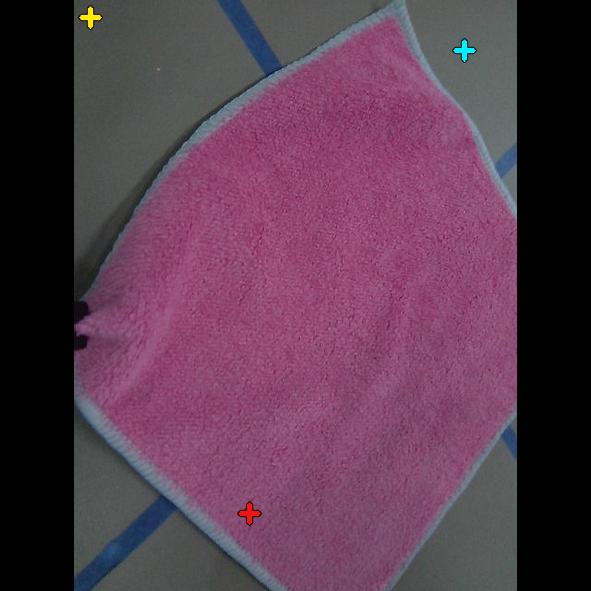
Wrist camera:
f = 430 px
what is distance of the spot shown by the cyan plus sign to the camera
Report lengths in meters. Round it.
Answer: 0.25 m
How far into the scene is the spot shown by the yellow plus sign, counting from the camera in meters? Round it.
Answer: 0.17 m
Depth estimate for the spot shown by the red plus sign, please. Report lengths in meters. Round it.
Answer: 0.19 m
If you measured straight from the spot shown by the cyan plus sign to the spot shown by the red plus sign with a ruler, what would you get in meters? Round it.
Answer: 0.27 m
